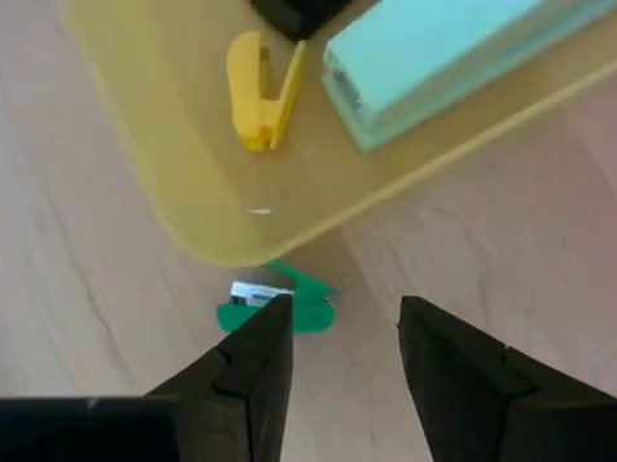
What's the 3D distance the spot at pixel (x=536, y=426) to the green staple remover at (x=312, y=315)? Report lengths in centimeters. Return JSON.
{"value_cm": 9.4}
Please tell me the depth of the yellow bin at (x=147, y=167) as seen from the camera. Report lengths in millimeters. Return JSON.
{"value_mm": 153}
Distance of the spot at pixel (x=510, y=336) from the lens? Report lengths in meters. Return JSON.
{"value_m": 0.140}
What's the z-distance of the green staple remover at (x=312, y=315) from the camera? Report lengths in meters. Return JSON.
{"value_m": 0.142}
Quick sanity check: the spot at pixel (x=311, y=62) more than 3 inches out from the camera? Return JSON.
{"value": true}
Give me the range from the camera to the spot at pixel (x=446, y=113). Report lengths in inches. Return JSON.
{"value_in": 5.8}
